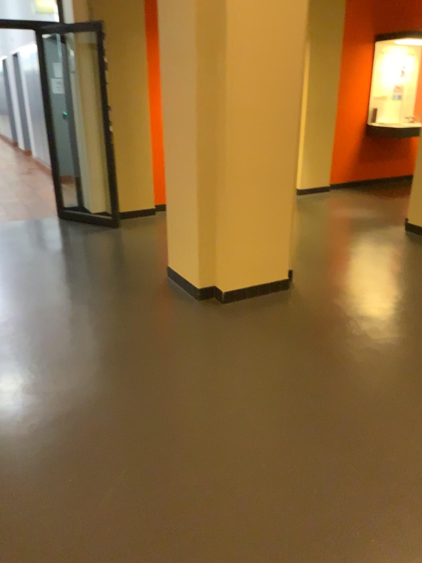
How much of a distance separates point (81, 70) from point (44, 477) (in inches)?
160

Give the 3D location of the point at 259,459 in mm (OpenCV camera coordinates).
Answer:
(199, 745, 1903)

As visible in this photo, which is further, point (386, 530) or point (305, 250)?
point (305, 250)

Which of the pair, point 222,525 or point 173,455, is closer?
point 222,525

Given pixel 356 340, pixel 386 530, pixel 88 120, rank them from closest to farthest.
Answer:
pixel 386 530 → pixel 356 340 → pixel 88 120

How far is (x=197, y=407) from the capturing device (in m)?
2.23

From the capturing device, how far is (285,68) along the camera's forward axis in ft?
9.60

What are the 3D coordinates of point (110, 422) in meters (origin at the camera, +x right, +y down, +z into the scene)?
(-0.45, 0.66, 2.12)

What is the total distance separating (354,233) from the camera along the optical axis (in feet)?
16.3

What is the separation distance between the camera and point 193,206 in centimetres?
320

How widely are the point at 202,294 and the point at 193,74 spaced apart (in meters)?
1.47

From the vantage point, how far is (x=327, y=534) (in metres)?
1.59

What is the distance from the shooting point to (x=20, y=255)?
4.27 m

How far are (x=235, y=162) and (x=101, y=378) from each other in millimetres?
1547

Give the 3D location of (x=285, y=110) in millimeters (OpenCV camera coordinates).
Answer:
(487, -1064, 3027)

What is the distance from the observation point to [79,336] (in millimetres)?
2863

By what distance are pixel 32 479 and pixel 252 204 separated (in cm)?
208

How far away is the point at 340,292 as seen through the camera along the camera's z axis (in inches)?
137

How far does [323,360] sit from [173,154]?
170 cm

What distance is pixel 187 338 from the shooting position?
284 cm

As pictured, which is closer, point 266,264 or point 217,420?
point 217,420

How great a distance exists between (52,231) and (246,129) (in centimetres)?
282

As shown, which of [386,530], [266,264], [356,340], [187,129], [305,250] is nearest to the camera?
[386,530]
